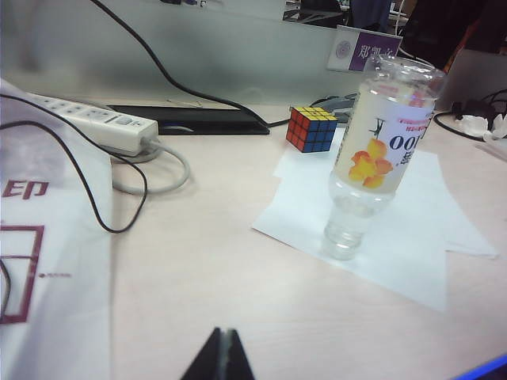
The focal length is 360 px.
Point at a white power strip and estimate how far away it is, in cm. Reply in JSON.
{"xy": [116, 131], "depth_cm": 44.9}
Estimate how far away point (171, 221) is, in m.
0.385
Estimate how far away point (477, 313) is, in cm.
35.2
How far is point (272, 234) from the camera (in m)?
0.396
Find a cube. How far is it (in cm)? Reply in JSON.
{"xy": [312, 126], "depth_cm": 57.4}
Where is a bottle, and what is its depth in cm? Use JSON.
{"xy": [400, 89], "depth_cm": 28.1}
